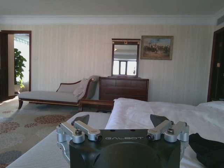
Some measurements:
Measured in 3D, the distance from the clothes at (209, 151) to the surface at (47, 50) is 13.8 feet.
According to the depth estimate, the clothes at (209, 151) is 1.4 feet from the camera.
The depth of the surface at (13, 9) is 11.3 feet.
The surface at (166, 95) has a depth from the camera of 11.7 feet.
